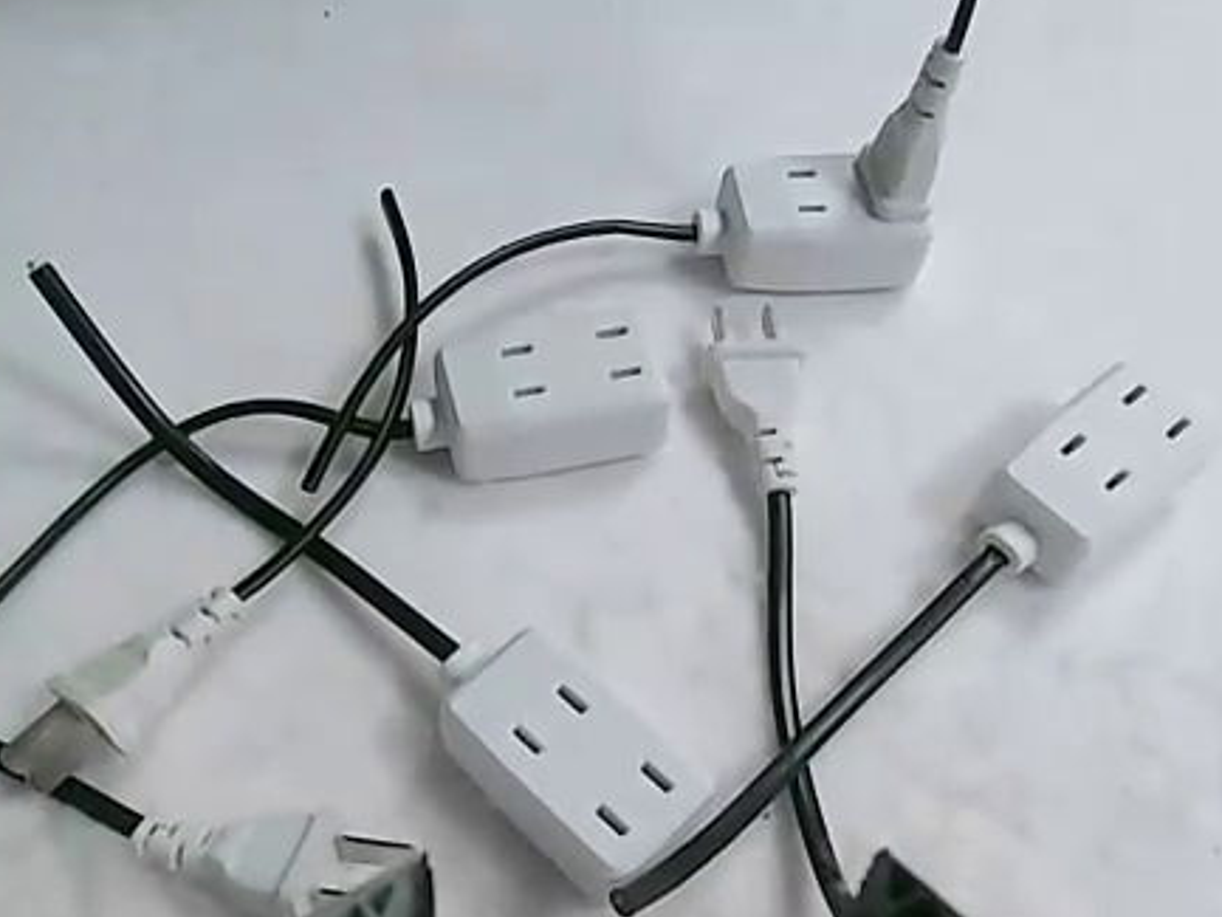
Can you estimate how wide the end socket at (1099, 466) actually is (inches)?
I'd put it at 1.0 inches.
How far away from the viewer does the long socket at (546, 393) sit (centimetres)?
About 24.6 centimetres.
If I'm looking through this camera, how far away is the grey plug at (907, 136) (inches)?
10.2 inches, roughly.
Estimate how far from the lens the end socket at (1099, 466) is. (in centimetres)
24.2 centimetres from the camera.
